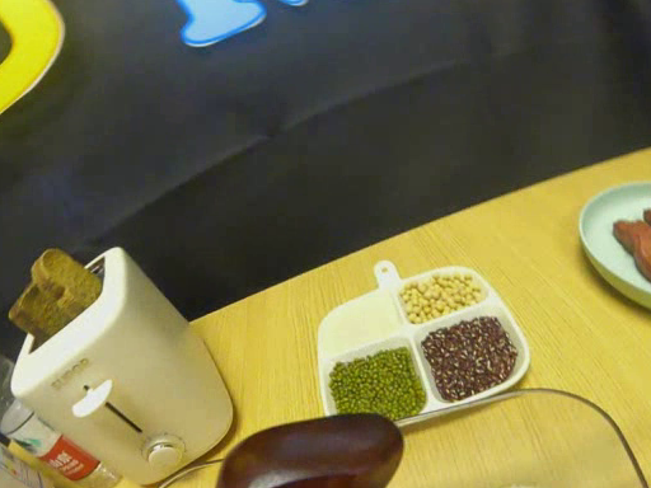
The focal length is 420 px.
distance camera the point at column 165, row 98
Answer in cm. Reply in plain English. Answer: In camera coordinates, the point at column 165, row 98 has a depth of 45.9 centimeters.
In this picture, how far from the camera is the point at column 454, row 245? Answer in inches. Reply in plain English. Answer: The estimated depth of the point at column 454, row 245 from the camera is 17.5 inches.
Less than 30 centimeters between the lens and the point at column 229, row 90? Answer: No.
